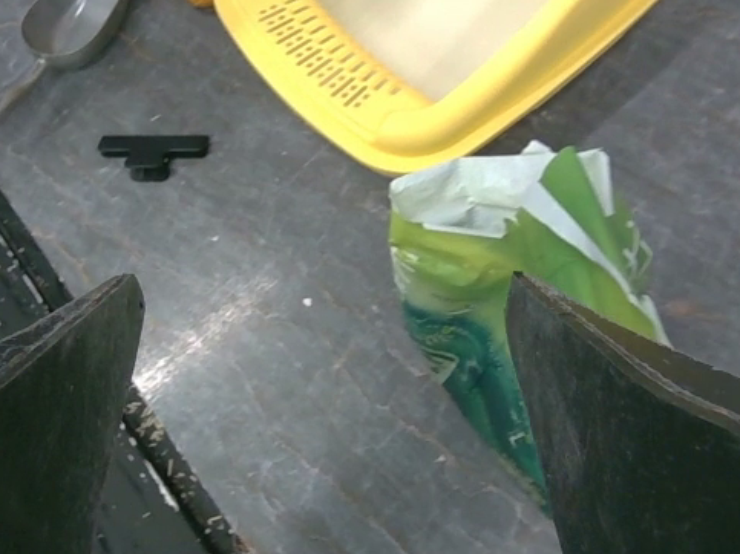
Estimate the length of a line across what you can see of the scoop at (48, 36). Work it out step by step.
Actual size ~ 7.2 cm
Endpoints: (26, 12), (77, 68)
Apparent size = sqrt((77 - 26)**2 + (68 - 12)**2) = 76 px
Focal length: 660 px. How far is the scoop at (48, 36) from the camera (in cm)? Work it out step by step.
Depth = focal length * actual size / apparent size = 660 * 7.2 / 76 = 62.5 cm
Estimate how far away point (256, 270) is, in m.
0.56
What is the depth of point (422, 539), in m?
0.47
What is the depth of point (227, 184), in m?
0.59
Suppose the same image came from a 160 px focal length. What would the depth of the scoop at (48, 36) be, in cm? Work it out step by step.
Depth = focal length * actual size / apparent size = 160 * 7.2 / 76 = 15.2 cm
